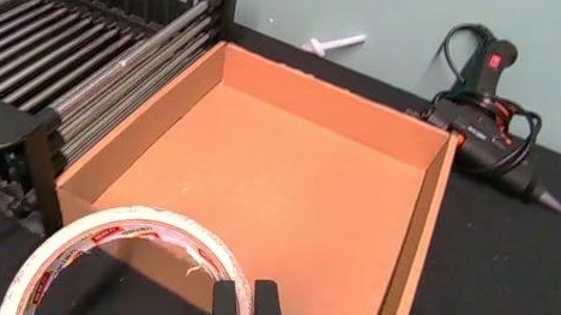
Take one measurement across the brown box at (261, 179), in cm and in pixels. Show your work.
Real size ≈ 20.0 cm
Endpoints: (134, 113), (422, 263)
Apparent size = √((422 - 134)² + (263 - 113)²) = 325 px
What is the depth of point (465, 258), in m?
0.311
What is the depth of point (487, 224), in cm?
33.5
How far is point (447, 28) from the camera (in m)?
0.411
